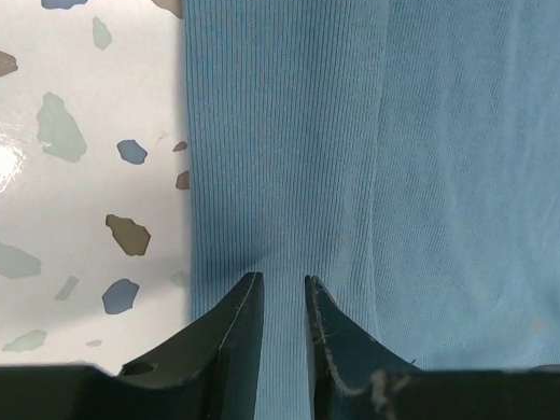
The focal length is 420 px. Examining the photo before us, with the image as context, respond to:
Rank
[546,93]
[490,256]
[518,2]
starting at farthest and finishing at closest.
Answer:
[490,256], [546,93], [518,2]

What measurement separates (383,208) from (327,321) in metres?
0.11

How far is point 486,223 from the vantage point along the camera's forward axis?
0.742 feet

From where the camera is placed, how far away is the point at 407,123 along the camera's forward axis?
180mm

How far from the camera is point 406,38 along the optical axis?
0.16 m

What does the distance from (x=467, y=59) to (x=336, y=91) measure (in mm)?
66

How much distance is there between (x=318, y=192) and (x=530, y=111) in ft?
0.40

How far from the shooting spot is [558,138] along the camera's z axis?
221mm

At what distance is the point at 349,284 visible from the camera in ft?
0.66

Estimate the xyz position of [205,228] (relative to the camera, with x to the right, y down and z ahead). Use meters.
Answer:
(-0.029, 0.007, 0.164)

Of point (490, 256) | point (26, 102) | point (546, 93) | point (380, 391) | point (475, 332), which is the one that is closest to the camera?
point (380, 391)

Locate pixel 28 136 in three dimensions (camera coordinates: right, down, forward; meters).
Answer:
(-0.075, -0.022, 0.130)

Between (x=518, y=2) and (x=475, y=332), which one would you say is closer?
(x=518, y=2)

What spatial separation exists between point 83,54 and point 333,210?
10.8 cm

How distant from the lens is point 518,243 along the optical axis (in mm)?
245

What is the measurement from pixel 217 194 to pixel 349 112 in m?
0.06

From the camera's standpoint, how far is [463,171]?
8.02 inches

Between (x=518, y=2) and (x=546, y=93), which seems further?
(x=546, y=93)

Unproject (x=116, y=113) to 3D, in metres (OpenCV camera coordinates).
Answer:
(-0.052, -0.031, 0.137)

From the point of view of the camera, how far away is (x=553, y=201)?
9.51 inches

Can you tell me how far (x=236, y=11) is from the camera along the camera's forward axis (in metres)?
0.14

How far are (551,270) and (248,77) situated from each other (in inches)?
9.75

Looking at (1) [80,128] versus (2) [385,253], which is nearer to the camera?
(1) [80,128]
